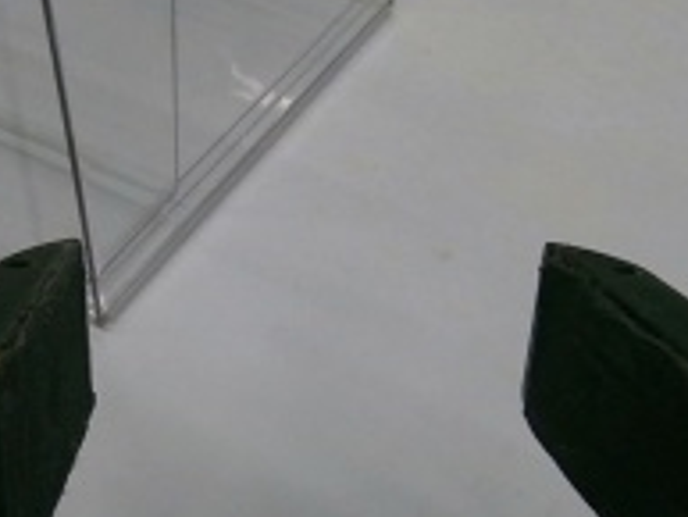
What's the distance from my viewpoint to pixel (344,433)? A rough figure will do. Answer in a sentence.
The distance between the lens and pixel (344,433) is 18 centimetres.

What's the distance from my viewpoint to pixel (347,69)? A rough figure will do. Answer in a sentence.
The distance between the lens and pixel (347,69) is 28 centimetres.

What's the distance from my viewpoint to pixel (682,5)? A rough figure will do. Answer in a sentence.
The distance between the lens and pixel (682,5) is 34 centimetres.

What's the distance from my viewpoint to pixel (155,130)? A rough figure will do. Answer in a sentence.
The distance between the lens and pixel (155,130) is 17 centimetres.

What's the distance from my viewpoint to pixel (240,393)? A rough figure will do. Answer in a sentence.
The distance between the lens and pixel (240,393) is 18 centimetres.

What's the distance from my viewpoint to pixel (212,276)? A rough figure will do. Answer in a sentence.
The distance between the lens and pixel (212,276) is 21 centimetres.

